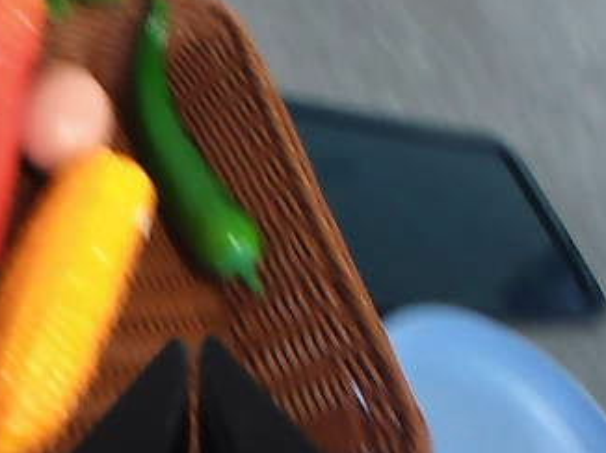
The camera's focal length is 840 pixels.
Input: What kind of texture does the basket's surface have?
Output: A woven wicker texture
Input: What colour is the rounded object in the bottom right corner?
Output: The rounded object there is light blue.
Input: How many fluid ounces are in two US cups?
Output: 16 fluid ounces
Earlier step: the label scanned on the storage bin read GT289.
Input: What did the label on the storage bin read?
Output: The storage bin's label read GT289.
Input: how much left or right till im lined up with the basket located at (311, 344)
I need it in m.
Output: right by 0.050
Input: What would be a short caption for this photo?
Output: Toy vegetables in a basket
